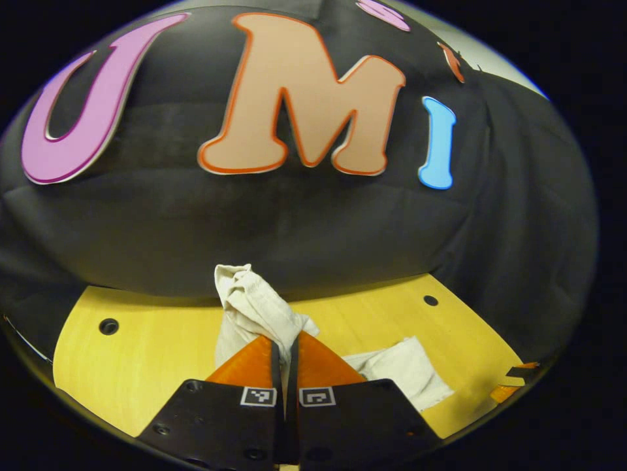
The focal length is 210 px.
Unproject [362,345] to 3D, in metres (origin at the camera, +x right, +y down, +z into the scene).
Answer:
(0.110, 0.260, 0.379)

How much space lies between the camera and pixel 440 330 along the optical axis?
1.482 feet

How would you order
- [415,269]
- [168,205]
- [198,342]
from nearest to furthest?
[168,205], [198,342], [415,269]

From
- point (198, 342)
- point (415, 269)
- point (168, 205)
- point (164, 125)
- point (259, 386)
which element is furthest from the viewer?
point (415, 269)

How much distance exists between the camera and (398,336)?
416mm

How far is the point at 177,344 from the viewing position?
0.914 feet

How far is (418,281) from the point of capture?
67.5 centimetres

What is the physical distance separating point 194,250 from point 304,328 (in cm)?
23.1

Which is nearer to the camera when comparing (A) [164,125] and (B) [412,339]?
(A) [164,125]

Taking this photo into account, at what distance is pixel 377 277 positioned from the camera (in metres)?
0.534

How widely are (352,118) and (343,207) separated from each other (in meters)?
0.169

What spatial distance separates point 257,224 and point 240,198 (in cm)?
5.7

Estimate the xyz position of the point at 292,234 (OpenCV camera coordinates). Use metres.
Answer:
(-0.035, -0.002, 0.349)

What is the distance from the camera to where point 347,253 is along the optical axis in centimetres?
43.5

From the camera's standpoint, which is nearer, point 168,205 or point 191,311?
point 168,205

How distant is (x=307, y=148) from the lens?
0.260m

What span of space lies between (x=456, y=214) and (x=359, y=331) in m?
0.486

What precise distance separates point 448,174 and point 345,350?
52.9 centimetres

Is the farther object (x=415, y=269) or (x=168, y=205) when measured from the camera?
(x=415, y=269)

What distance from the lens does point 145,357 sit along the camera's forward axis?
22.3 cm

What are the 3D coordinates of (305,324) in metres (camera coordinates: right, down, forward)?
(-0.004, 0.077, 0.146)

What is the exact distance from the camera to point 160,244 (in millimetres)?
248

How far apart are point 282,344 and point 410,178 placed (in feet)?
1.360
